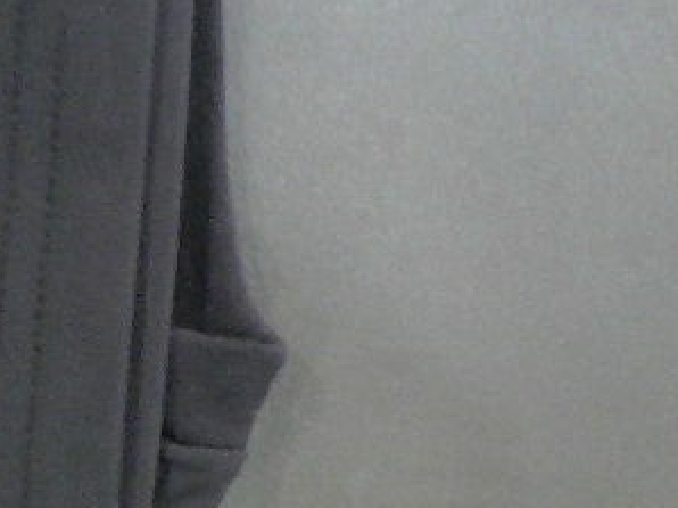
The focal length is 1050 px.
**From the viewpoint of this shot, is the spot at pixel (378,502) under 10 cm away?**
Nope.

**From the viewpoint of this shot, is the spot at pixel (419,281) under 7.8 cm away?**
Nope.

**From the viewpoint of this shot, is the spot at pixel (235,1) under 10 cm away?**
Nope.

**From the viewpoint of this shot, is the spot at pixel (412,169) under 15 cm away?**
Nope.

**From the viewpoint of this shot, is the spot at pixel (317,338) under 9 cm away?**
Nope.

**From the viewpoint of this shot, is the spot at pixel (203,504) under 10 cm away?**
Nope.

